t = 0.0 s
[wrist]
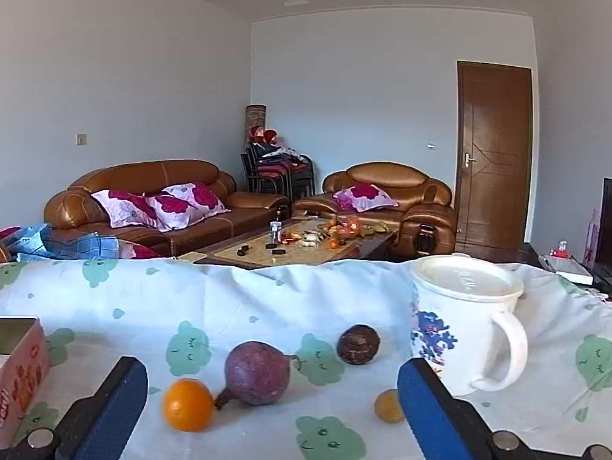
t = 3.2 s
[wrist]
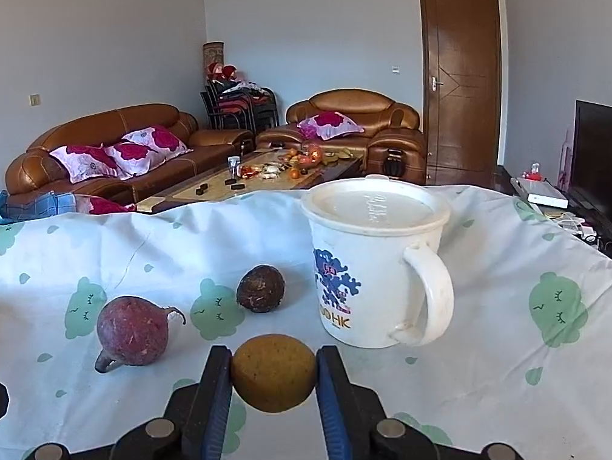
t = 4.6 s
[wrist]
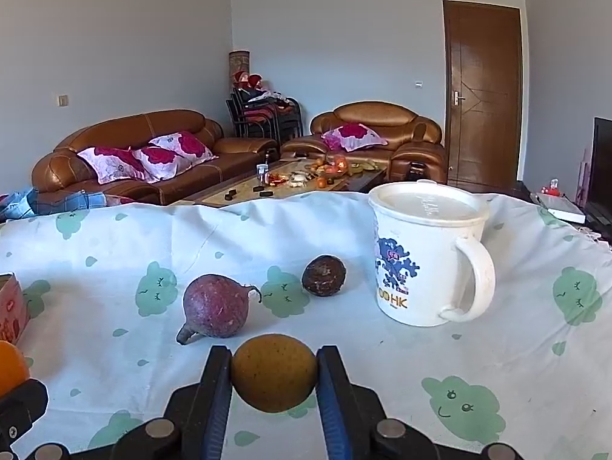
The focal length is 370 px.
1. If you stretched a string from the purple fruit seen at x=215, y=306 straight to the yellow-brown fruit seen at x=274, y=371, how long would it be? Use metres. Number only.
0.157
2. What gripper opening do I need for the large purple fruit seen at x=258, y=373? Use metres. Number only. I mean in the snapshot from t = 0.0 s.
0.048
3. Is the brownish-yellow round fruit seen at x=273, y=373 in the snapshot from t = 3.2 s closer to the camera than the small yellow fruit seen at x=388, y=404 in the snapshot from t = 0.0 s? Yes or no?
Yes.
